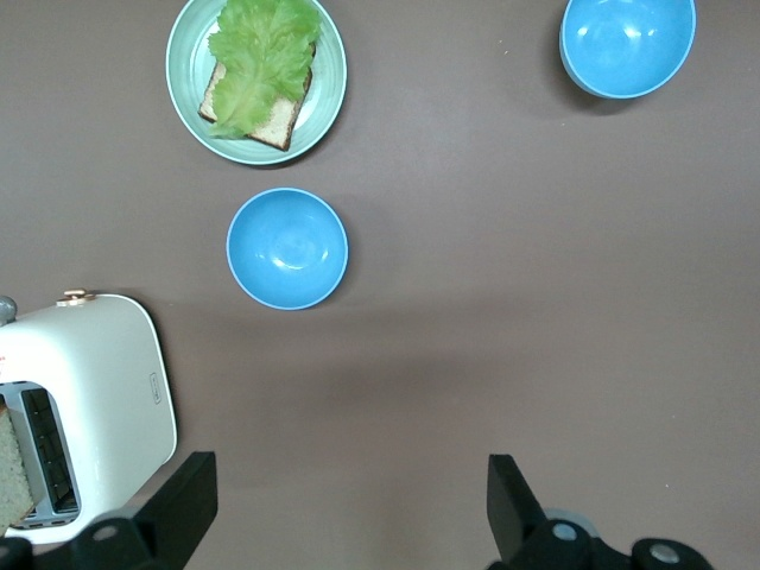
Compared with the left side of the image, does the right side show less or more of the green plate seen at (191, 62)?
Less.
Sorting the image centre and the toaster by x ascending, which comes first, the centre or the object?
The object.
Where would the toaster land, bottom or top, once the image is given a quarter-turn counterclockwise?
Bottom.
